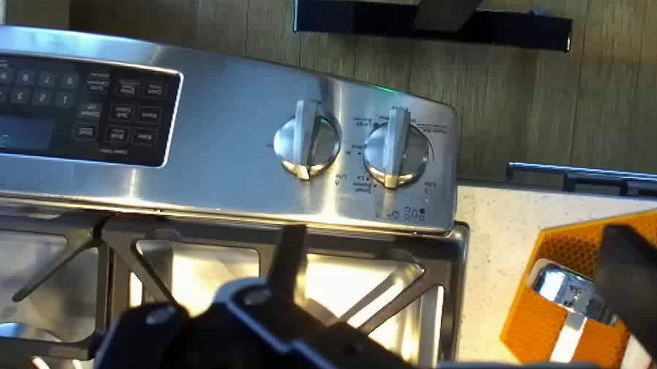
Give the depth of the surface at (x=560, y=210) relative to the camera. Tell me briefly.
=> 12.0 inches, roughly.
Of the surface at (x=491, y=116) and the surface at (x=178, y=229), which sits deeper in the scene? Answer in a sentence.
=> The surface at (x=491, y=116) is more distant.
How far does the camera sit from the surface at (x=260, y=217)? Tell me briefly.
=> Depth: 10.0 inches.
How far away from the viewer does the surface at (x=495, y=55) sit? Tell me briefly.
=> 43.5 inches or so.
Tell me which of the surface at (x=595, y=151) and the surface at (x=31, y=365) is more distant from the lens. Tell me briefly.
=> The surface at (x=595, y=151), by depth.
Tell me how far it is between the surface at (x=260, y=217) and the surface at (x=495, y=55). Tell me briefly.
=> Looks like 38.3 inches.
